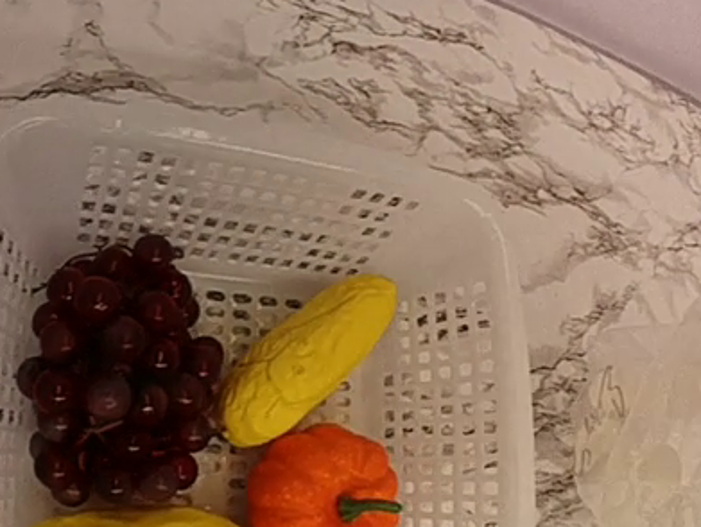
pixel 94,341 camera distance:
10 in
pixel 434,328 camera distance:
13 in
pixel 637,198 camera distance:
23 in
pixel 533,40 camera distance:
22 in
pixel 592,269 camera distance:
20 in
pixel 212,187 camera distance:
11 in
